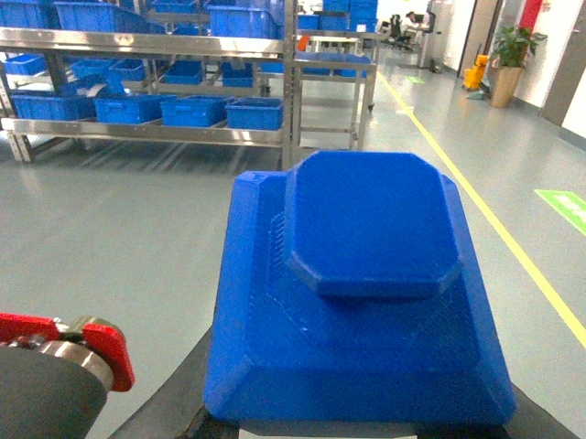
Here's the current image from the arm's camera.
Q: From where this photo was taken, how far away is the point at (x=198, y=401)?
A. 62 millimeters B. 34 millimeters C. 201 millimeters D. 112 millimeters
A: A.
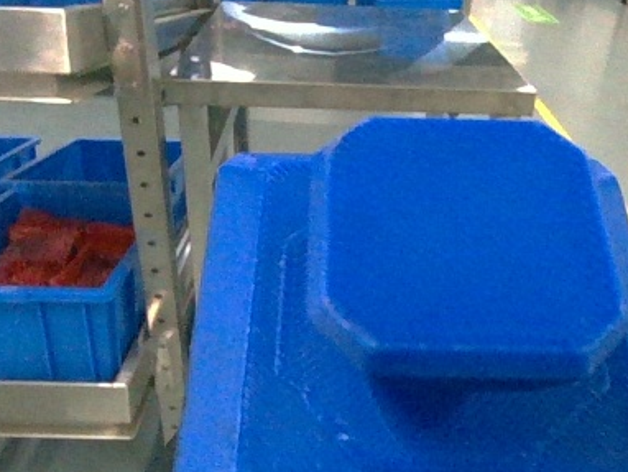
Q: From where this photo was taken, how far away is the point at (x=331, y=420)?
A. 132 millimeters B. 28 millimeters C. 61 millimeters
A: C.
